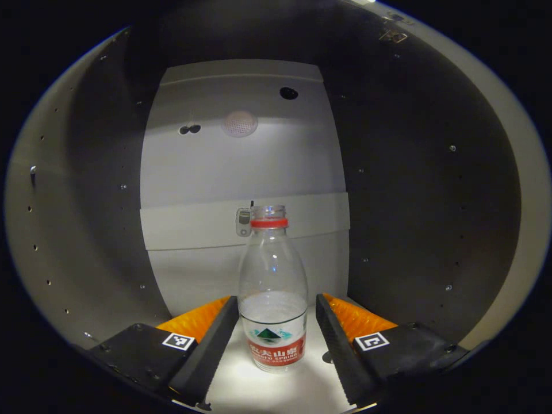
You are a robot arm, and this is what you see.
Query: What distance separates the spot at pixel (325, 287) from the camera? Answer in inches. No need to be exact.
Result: 12 in
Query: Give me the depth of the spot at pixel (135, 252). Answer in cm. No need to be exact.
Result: 20 cm
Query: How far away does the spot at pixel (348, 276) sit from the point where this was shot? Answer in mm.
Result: 320 mm
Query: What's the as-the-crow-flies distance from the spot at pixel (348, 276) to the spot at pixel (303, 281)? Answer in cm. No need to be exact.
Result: 23 cm
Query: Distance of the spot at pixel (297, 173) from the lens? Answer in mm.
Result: 296 mm
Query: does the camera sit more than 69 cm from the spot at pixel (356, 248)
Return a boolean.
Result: False
